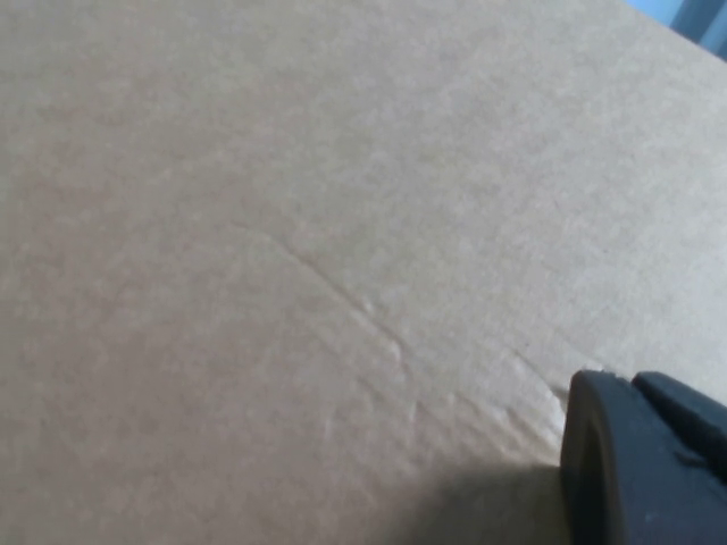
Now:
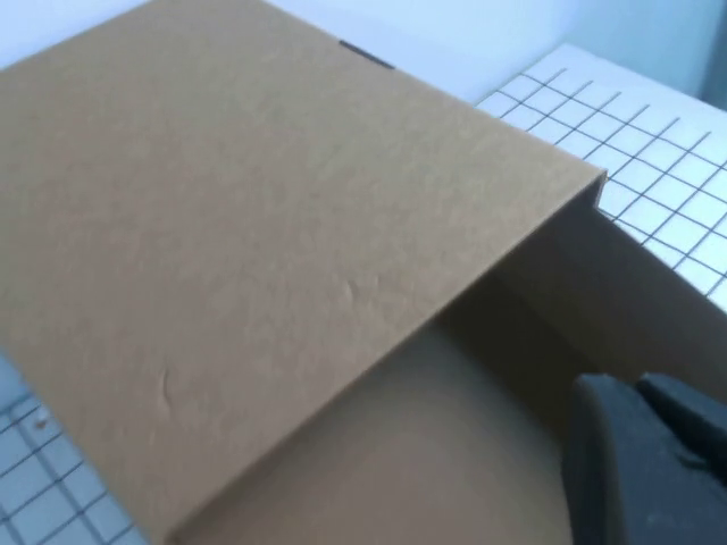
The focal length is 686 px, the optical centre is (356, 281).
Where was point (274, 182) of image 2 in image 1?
[321, 101]
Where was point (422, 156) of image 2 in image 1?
[611, 95]
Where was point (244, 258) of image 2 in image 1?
[275, 283]
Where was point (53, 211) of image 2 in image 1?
out of view
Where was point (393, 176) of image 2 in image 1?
[569, 128]
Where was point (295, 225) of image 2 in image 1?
[387, 211]
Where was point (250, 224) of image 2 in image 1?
[278, 193]
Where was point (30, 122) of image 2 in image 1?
out of view
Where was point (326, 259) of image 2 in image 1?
[477, 308]
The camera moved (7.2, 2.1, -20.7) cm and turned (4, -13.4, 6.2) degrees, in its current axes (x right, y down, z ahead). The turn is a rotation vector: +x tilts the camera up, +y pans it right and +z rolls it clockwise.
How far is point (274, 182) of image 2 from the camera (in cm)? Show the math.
Same point in image 1: (321, 101)
Lens distortion: small
With the camera's turn undone = (321, 101) rotated by (-4, 13.4, -6.2) degrees = (465, 146)
Parallax in x = 465 - 274 = 191 px
Pixels from centre = 465 - 356 = 109 px
Depth = (focal length · move right - pixels from centre · move ahead) / parallax = (686 · 7.2 - 109 · (-20.7)) / 191 = (4939.2 - (-2256.3)) / 191 = 7195.5 / 191 = 37.7 cm
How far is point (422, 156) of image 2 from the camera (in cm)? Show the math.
Same point in image 1: (611, 95)
Lens distortion: small
With the camera's turn undone = (611, 95) rotated by (-4, 13.4, -6.2) degrees = (785, 88)
Parallax in x = 785 - 422 = 363 px
Pixels from centre = 785 - 356 = 429 px
Depth = (focal length · move right - pixels from centre · move ahead) / parallax = (686 · 7.2 - 429 · (-20.7)) / 363 = (4939.2 - (-8880.3)) / 363 = 13819.5 / 363 = 38.1 cm
